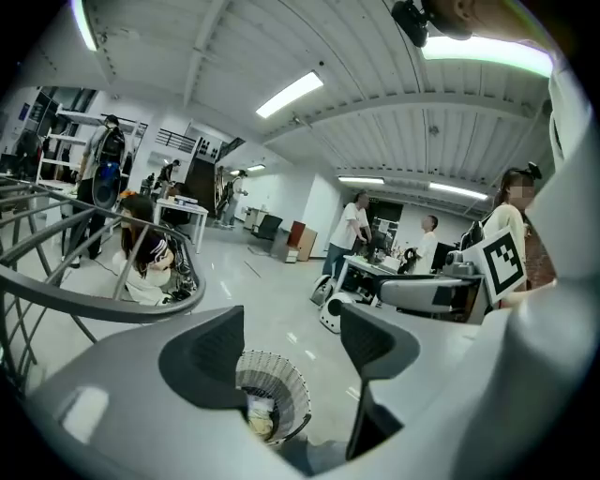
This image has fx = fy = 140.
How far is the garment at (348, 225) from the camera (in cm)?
231.0
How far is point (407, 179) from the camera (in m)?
2.660
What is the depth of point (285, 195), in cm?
431.3
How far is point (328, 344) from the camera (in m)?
1.119
